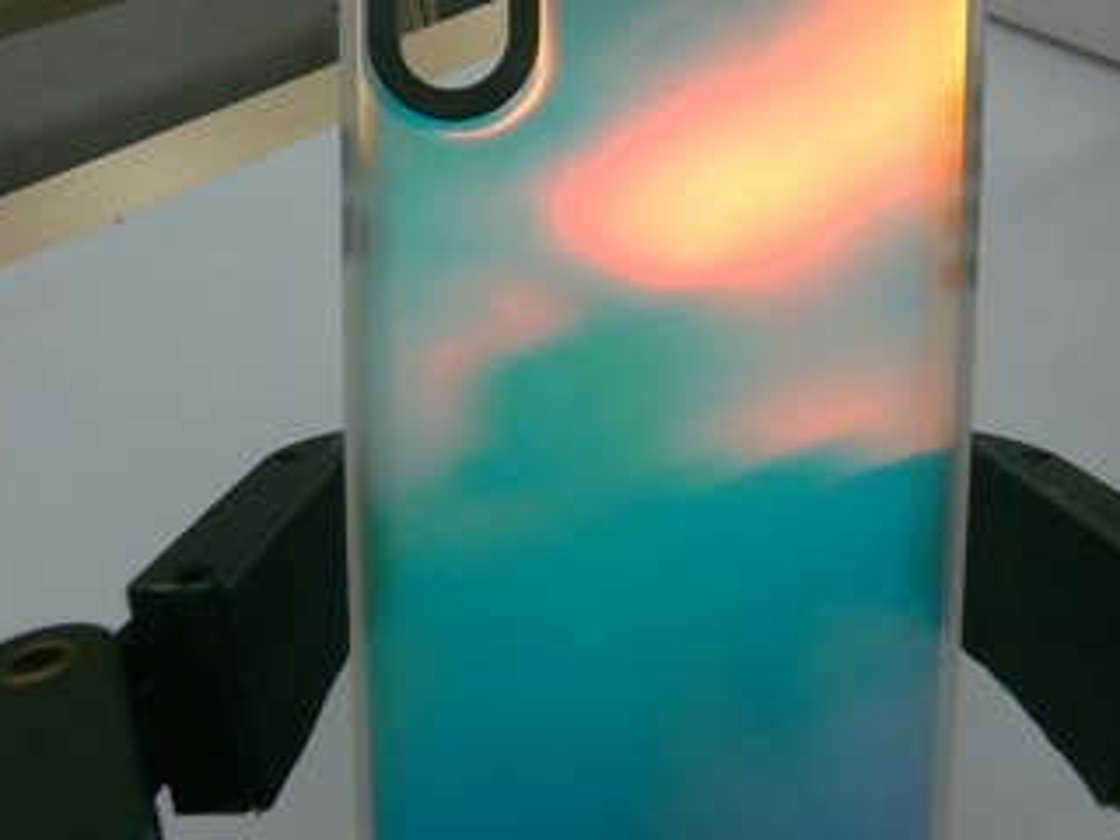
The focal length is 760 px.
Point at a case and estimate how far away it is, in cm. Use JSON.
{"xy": [659, 439], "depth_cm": 7.8}
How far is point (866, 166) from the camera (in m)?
0.074
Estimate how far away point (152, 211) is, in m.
0.317
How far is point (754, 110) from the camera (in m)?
0.073
